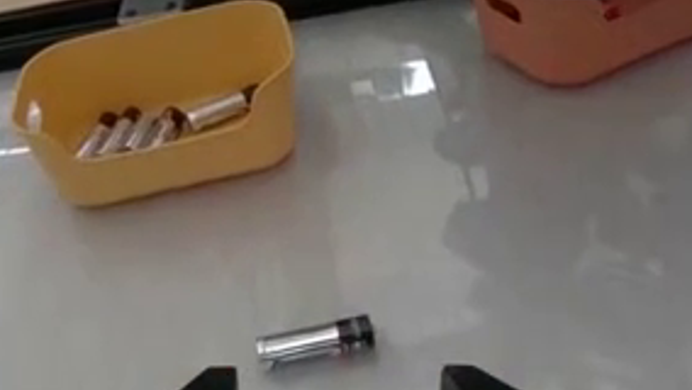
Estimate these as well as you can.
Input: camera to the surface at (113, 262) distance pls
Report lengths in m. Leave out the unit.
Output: 0.396
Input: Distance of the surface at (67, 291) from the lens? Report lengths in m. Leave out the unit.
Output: 0.381
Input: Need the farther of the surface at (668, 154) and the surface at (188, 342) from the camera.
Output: surface at (668, 154)
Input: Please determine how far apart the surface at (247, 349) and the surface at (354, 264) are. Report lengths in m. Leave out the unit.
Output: 0.067
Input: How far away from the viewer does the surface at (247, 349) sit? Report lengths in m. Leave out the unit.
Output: 0.338
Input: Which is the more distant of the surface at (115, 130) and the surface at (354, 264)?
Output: surface at (115, 130)
